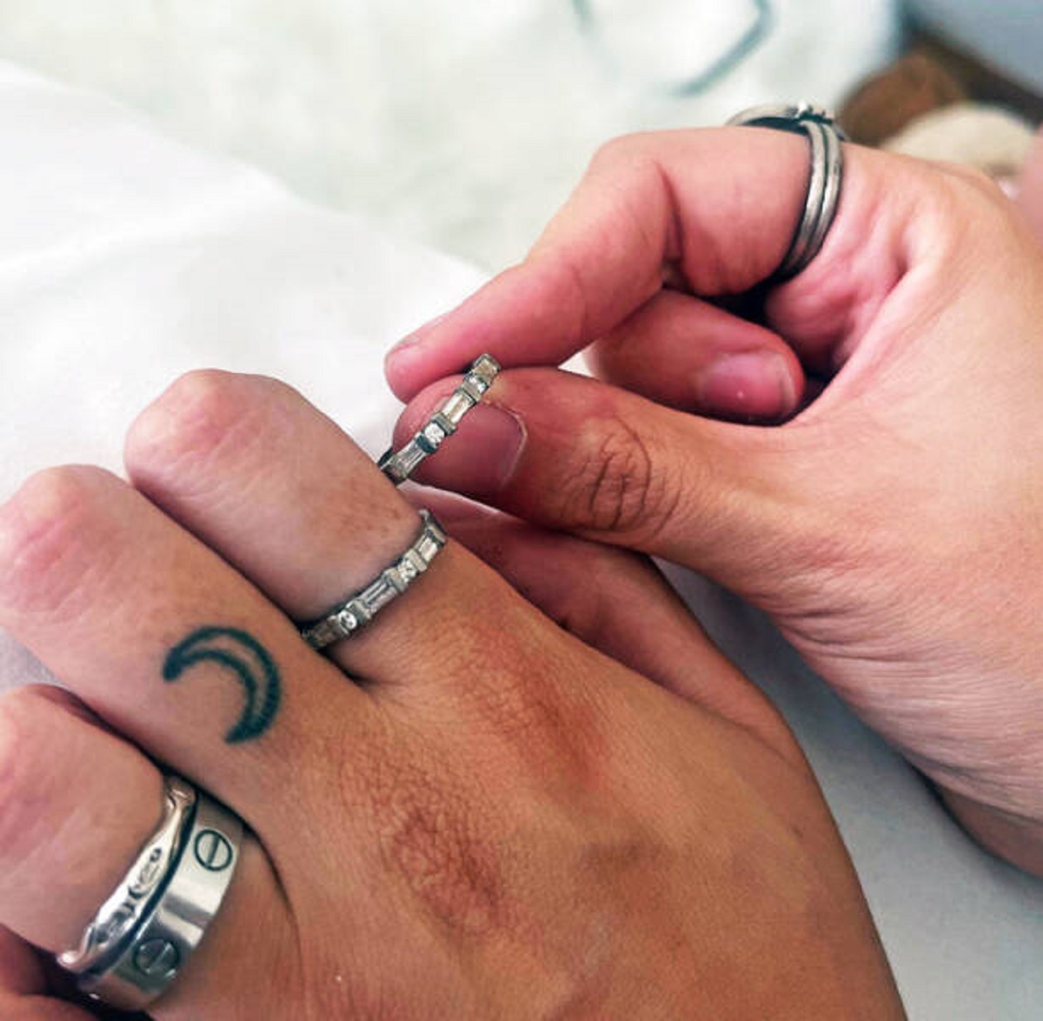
Which is nearer in depth, the point at (800, 692) or the stacked silver ring located at (160, 903)? the stacked silver ring located at (160, 903)
Say the depth of the point at (648, 510). Give it in millimeters. A rough figure will do. 209 mm
dist the point at (800, 692) to the stacked silver ring located at (160, 903) (millimeters)? A rough figure will do. 108 mm
Please tell me the depth of the point at (332, 653) as seen from the camera. Give it in millimeters. A rough figure will do. 187 mm
